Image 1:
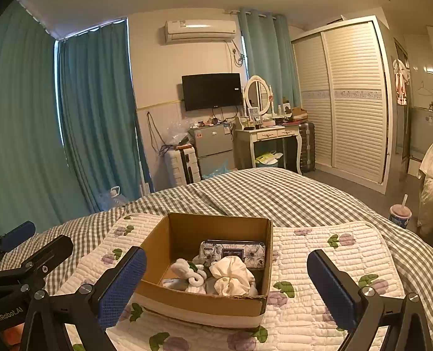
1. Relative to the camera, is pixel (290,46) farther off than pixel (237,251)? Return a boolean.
True
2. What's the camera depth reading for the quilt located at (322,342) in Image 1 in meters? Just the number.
0.17
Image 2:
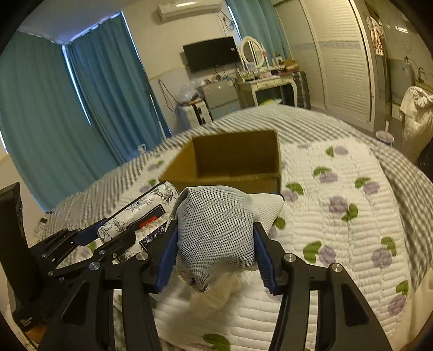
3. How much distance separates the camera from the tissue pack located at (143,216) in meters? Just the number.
0.17
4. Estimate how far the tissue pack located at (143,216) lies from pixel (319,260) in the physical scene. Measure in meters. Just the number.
0.26
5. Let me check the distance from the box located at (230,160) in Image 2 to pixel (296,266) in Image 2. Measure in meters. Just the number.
0.39
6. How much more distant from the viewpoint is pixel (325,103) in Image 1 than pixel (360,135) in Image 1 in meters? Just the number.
0.39
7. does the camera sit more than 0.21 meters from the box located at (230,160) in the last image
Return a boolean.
True
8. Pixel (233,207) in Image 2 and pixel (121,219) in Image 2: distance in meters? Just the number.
0.13
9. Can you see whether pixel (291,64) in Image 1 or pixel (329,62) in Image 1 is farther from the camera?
pixel (291,64) in Image 1
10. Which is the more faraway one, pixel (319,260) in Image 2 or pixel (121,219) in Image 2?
pixel (319,260) in Image 2
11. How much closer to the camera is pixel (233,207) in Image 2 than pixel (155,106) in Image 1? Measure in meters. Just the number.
1.95
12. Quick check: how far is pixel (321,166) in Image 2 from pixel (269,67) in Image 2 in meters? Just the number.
2.31
